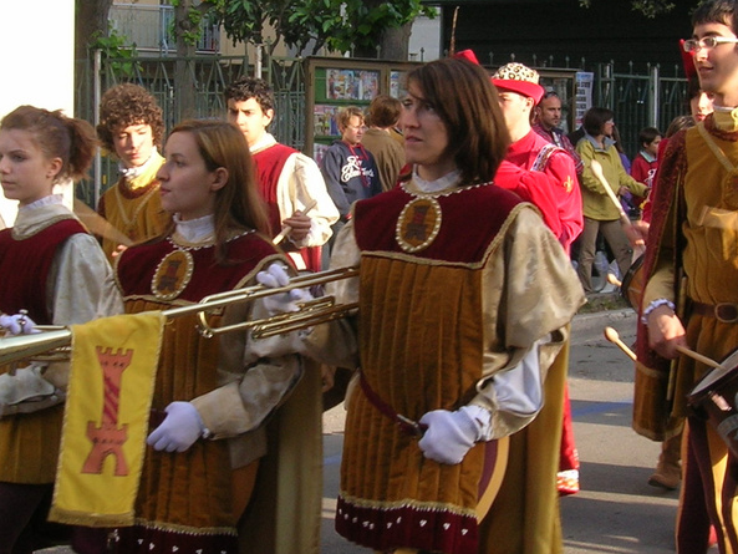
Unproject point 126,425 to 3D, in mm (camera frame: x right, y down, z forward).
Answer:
(-559, 341, 3677)

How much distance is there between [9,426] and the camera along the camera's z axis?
4301mm

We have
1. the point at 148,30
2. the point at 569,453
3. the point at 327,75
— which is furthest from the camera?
the point at 148,30

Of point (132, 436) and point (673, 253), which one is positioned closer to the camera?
point (132, 436)

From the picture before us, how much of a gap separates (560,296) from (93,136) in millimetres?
1859

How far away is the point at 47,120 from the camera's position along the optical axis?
4.47 meters

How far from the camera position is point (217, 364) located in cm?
398

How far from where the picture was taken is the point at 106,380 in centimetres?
368

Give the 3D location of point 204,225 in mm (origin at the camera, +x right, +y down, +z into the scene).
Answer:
(-426, -132, 4124)

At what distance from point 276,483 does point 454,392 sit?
0.58m

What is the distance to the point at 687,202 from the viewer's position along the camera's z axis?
508 cm

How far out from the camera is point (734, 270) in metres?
4.87

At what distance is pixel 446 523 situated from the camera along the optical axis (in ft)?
12.4

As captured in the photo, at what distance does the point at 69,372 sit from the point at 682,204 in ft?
6.94

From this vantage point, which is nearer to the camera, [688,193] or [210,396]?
[210,396]

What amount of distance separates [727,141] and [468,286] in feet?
4.92

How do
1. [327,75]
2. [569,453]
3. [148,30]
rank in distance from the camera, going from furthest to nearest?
[148,30] → [327,75] → [569,453]

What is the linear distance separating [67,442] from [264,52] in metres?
21.1

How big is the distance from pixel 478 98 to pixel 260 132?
395 centimetres

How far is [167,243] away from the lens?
4168mm

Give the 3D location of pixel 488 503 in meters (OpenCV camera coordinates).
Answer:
(0.29, 0.56, 3.94)

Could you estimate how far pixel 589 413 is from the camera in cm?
1023
